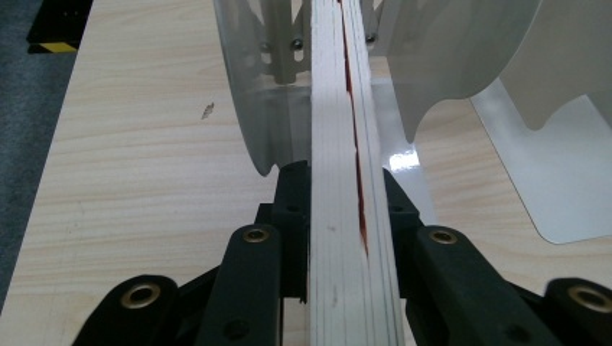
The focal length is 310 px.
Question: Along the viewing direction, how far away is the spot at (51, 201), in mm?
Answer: 202 mm

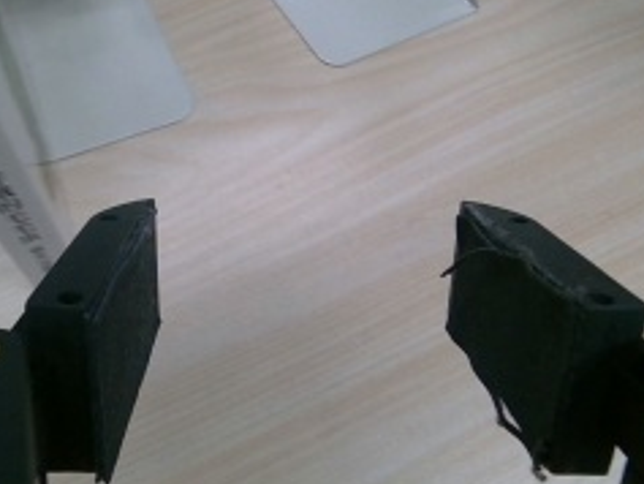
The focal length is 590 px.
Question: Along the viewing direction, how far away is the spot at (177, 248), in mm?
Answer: 213 mm

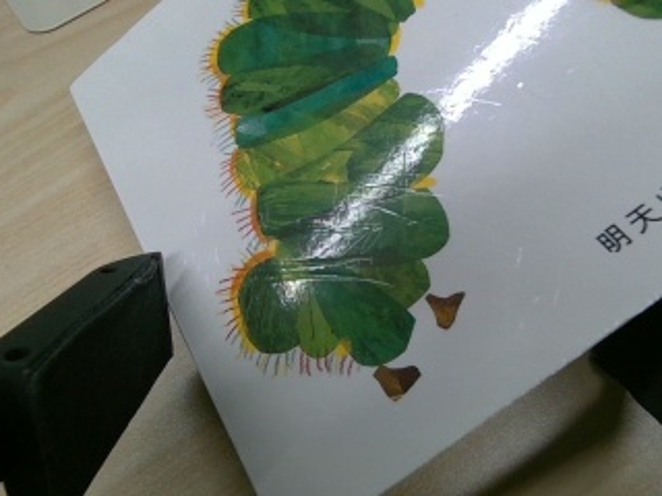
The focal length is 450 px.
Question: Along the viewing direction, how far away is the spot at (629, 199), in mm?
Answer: 72 mm

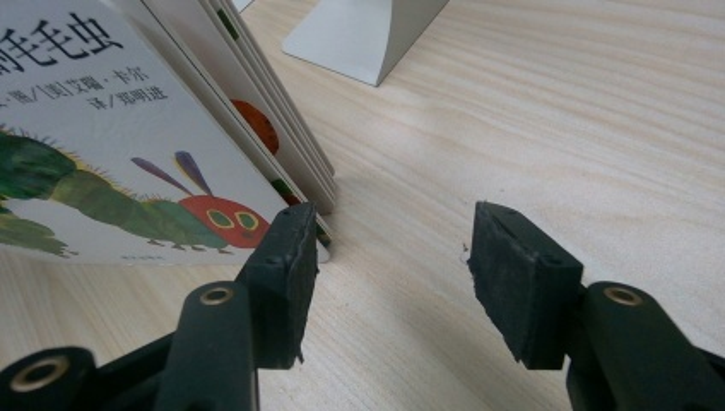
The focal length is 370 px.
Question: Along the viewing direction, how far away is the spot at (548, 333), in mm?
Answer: 73 mm

